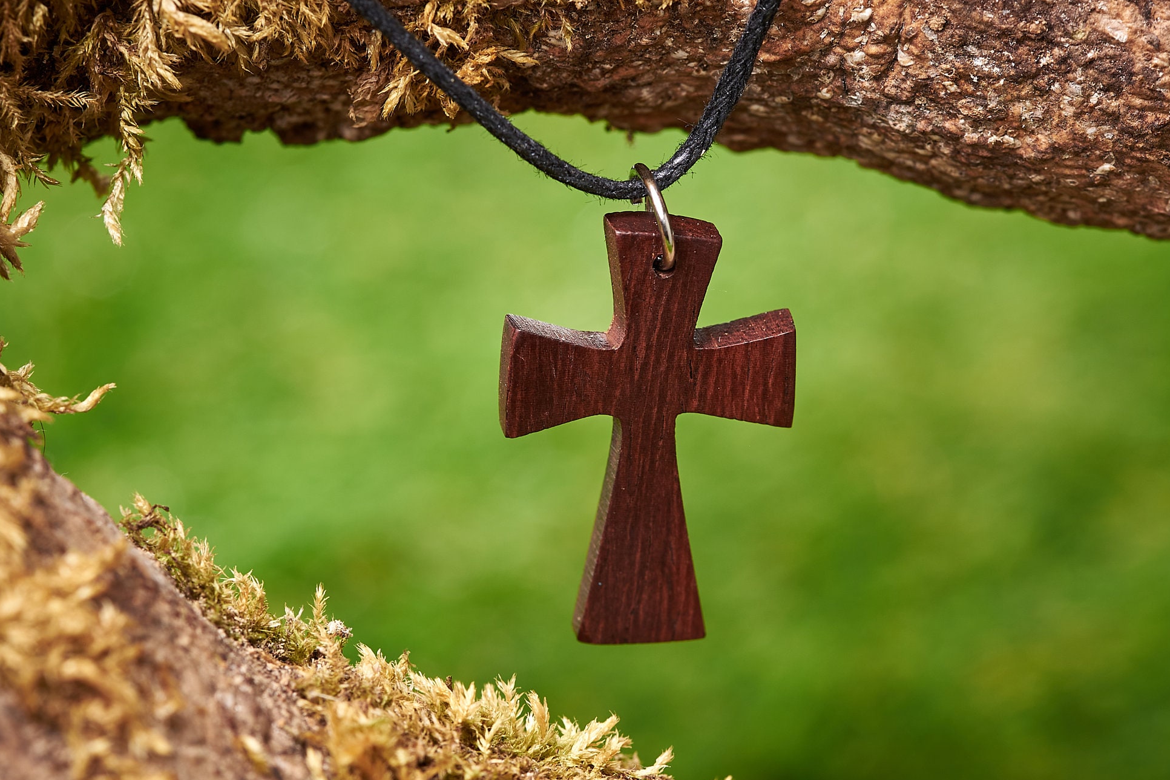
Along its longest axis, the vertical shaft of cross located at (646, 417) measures 4 cm.
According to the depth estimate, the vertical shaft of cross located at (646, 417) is 15 cm from the camera.
